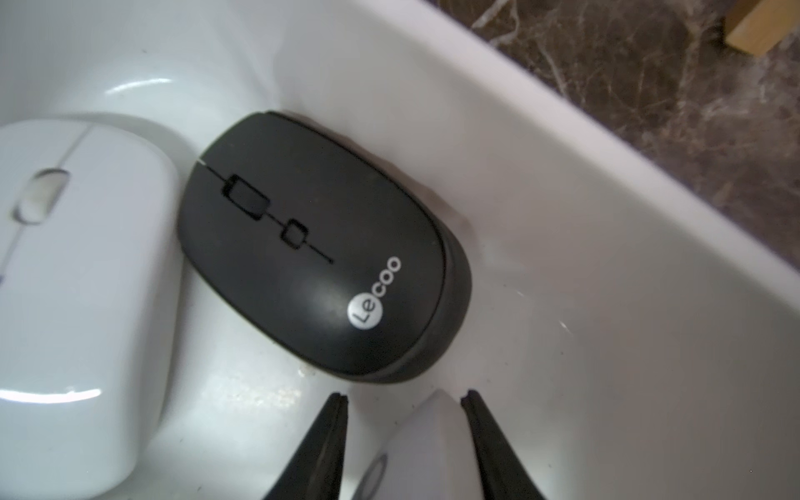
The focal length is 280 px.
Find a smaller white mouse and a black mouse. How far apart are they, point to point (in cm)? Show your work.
Smaller white mouse: at (90, 186), depth ≈ 8.2 cm
Black mouse: at (321, 248), depth ≈ 7.8 cm
Gap across the image ≈ 7.1 cm
Depth gap = 8.2 − 7.8 = 0.4 cm
Total distance = √(gap across the image² + depth gap²) = √(7.1² + 0.4²) = 7.1 cm
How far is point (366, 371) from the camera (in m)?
0.078
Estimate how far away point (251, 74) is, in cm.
10.2
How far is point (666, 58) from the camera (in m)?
0.120
